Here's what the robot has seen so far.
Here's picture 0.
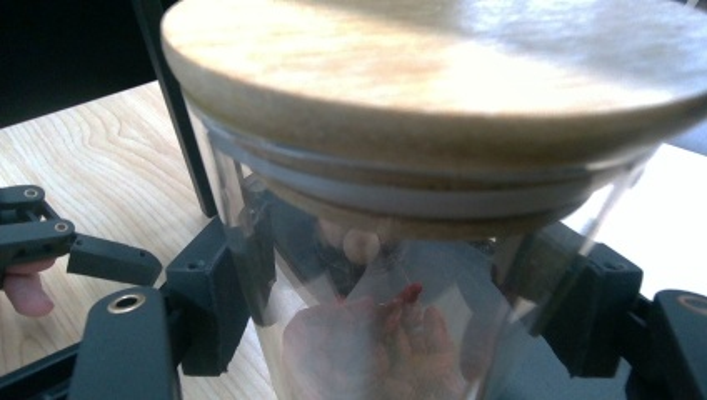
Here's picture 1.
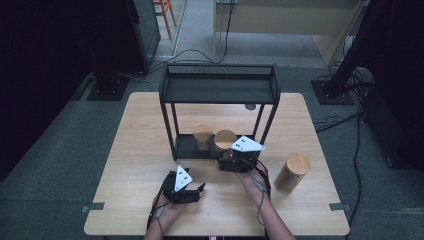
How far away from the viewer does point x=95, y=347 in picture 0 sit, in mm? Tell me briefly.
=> Roughly 52 mm from the viewpoint.
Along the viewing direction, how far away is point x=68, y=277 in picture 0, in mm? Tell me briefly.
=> Estimated at 223 mm.
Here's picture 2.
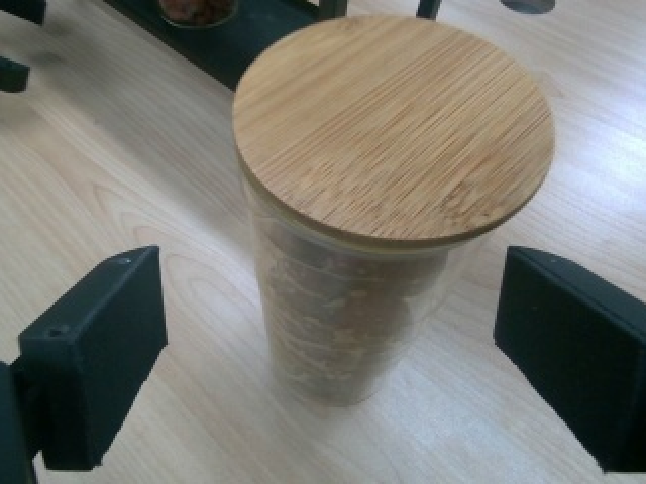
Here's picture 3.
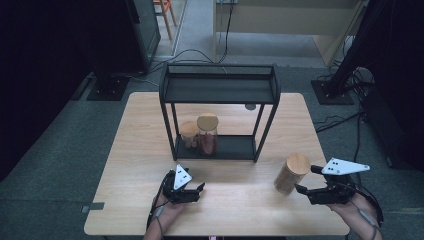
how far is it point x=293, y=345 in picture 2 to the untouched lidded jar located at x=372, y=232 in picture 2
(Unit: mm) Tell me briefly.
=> 84 mm
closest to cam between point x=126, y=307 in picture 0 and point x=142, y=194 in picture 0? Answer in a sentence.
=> It's point x=126, y=307 in picture 0.
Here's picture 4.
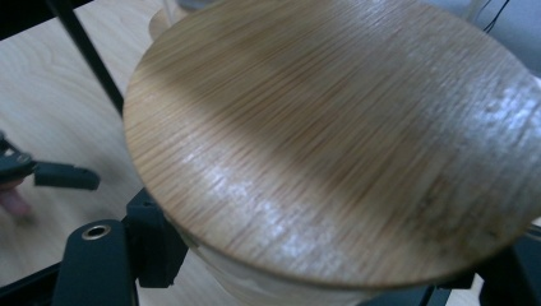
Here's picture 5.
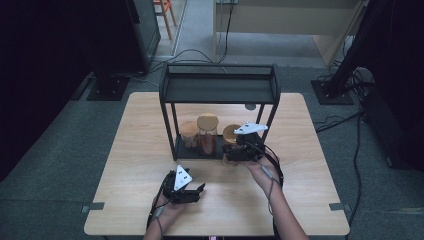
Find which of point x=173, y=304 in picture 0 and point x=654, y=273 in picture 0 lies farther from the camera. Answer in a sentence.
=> Point x=654, y=273 in picture 0 is the farther one.
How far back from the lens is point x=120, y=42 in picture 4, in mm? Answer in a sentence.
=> It's 355 mm away.
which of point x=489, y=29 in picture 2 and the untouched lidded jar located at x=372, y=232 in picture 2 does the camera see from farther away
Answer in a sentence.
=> Point x=489, y=29 in picture 2 is the farther one.
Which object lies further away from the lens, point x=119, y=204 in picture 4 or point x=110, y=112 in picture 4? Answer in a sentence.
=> That would be point x=110, y=112 in picture 4.
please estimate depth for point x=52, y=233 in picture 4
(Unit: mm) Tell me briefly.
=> 220 mm from the camera.
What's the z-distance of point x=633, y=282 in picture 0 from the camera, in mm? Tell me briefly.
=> Around 68 mm.
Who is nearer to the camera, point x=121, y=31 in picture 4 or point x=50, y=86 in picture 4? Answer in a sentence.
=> Point x=50, y=86 in picture 4 is closer to the camera.
